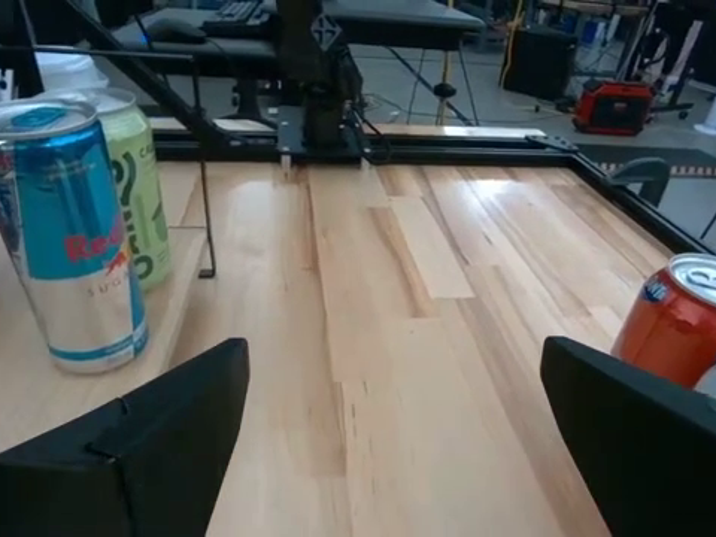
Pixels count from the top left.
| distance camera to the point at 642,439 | 75 mm |
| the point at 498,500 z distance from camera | 266 mm |
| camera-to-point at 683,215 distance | 2544 mm |
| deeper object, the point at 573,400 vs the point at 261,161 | the point at 261,161 |
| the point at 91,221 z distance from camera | 220 mm |
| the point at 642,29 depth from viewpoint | 3779 mm |
